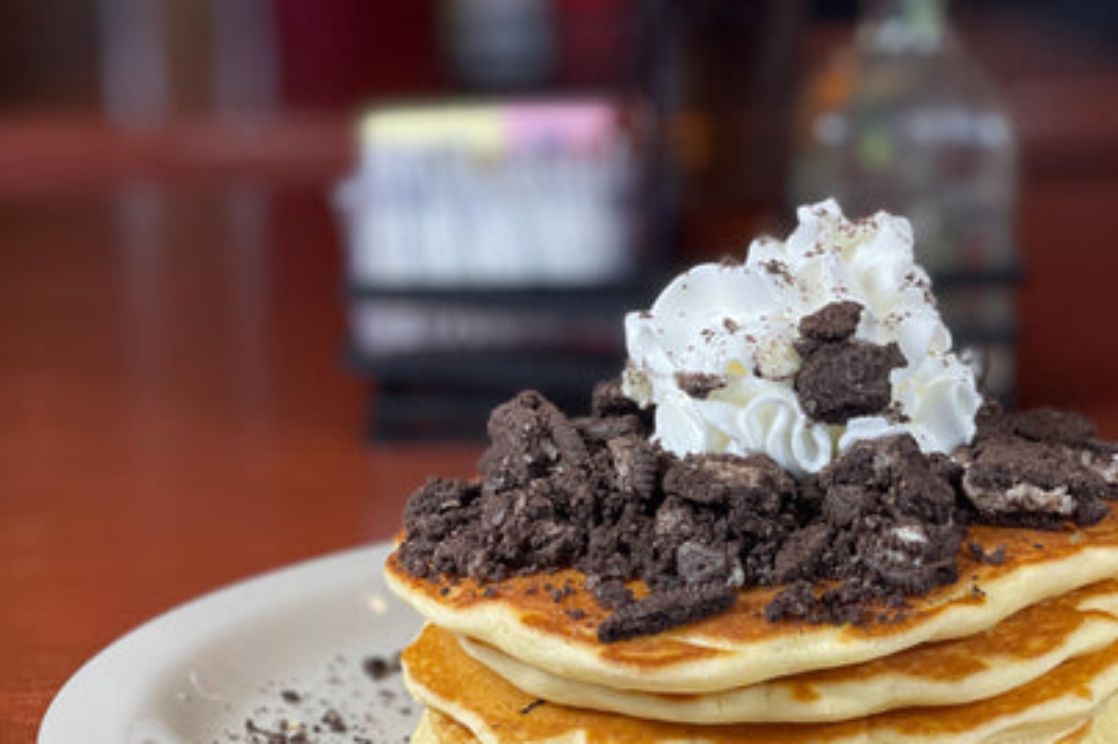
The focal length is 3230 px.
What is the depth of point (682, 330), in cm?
61.5
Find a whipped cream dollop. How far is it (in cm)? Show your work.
Location: (762, 347)
Edges: (626, 366), (945, 330)
Size in pixels = sqrt((945 - 626)^2 + (366 - 330)^2) = 321 px
True size ≈ 6.1 cm
Depth = focal length * true size / size in pixels = 3230 * 6.1 / 321 = 61.4 cm
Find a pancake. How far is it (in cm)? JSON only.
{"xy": [762, 640], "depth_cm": 54.6}
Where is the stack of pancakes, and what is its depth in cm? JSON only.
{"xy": [792, 706], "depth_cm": 55.8}
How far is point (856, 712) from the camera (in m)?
0.560
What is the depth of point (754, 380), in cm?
60.2
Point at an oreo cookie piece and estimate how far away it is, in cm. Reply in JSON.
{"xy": [1047, 471], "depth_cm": 58.8}
